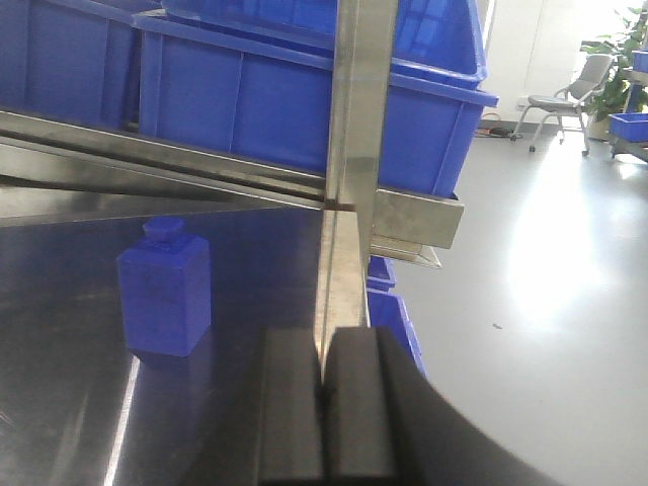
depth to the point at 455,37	0.796 m
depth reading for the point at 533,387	1.454 m
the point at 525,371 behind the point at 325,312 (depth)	1.123 m
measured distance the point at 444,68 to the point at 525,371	1.082 m
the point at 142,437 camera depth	0.271 m
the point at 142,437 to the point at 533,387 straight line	1.426 m
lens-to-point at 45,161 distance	0.613 m
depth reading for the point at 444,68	0.815 m
